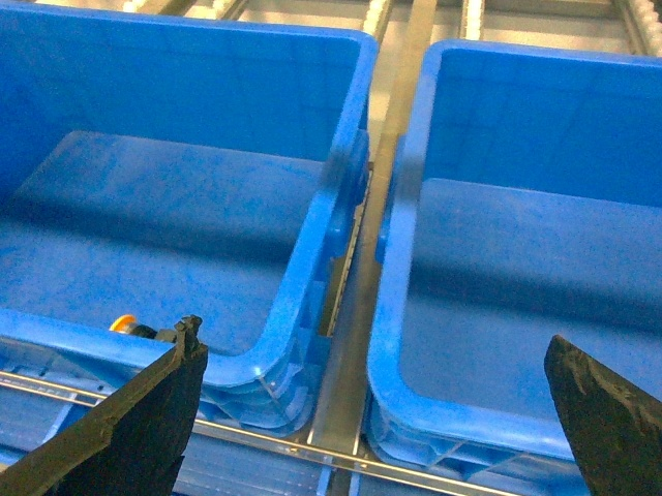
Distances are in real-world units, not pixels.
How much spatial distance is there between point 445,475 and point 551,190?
32.2 centimetres

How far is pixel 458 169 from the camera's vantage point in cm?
46.0

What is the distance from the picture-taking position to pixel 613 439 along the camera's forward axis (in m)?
0.08

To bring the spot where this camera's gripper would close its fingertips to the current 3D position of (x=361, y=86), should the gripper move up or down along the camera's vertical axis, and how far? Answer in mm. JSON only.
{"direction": "up", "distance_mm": 159}

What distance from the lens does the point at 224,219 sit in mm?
460

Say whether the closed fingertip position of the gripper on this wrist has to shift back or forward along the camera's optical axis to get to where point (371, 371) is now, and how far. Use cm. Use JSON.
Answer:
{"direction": "forward", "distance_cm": 9.8}

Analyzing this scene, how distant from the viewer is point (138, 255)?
44.1cm

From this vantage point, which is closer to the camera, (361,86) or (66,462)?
(66,462)

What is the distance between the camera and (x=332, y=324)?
37.4cm

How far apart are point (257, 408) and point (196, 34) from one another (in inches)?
13.42

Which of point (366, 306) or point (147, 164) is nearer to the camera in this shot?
point (366, 306)

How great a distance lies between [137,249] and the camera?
1.461 feet

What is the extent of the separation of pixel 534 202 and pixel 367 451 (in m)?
0.32

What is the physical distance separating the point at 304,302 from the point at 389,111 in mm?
370

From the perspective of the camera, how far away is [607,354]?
0.37 meters

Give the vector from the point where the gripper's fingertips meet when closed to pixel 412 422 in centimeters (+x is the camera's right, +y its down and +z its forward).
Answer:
(2.3, 4.9, 8.2)

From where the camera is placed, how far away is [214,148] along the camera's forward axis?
0.52m

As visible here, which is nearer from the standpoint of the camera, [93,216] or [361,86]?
[361,86]

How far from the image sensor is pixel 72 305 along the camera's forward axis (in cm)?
40.9

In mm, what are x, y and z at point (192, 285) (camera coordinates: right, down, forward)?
(-146, 27, 417)

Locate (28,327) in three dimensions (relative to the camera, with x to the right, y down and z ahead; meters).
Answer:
(-0.161, 0.036, 0.216)

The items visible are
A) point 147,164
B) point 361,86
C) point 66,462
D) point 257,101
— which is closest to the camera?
point 66,462

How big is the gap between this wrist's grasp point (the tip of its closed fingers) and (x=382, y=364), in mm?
104

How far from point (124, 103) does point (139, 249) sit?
0.18m

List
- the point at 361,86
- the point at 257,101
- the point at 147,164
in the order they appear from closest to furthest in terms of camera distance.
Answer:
the point at 361,86
the point at 257,101
the point at 147,164

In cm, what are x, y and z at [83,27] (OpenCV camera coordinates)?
(-25.3, -23.0, 41.1)

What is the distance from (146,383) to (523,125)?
1.351ft
